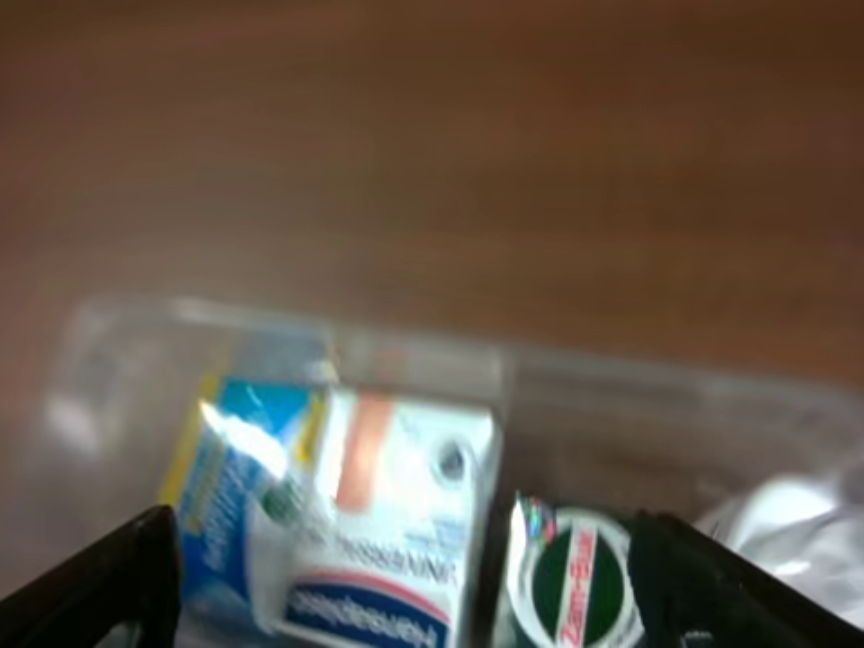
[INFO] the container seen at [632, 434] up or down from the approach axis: down
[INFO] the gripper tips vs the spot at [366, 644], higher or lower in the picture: higher
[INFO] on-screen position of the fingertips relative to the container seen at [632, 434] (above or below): below
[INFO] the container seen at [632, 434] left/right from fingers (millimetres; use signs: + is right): 103
